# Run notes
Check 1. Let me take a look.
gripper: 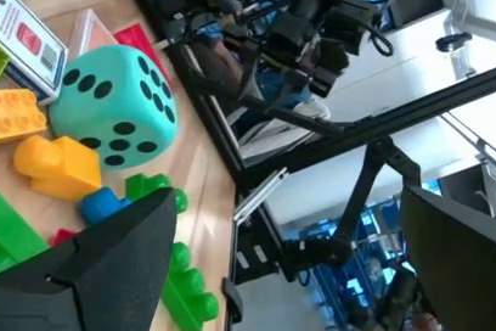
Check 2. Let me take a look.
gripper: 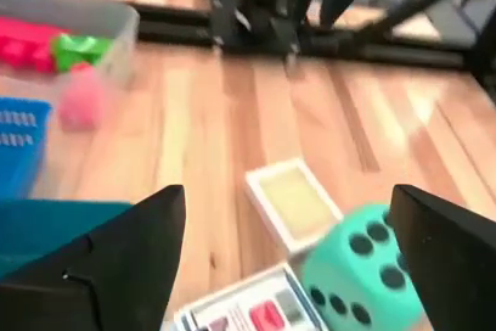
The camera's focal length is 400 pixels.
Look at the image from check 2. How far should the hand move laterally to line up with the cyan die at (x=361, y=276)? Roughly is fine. 6 centimetres to the right, roughly.
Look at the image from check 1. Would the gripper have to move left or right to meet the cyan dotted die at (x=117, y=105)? Pretty sure it's left.
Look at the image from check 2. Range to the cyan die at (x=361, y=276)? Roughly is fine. Approximately 26 centimetres.
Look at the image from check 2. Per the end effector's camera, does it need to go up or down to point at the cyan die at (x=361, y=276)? In the picture, down.
